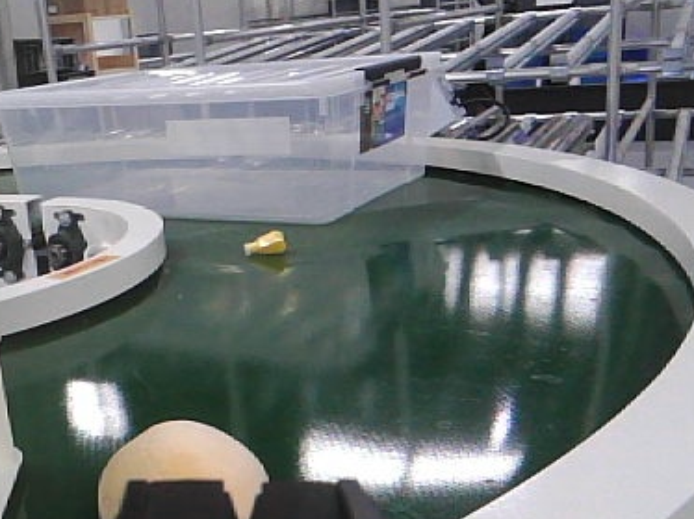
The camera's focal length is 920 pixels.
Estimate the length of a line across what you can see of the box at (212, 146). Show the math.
True size ≈ 66.0 cm
Edges: (11, 158), (430, 134)
Size in pixels = √((430 - 11)² + (158 - 134)²) = 420 px
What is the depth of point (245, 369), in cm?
67.7
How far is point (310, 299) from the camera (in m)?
0.840
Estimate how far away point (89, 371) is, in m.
0.708
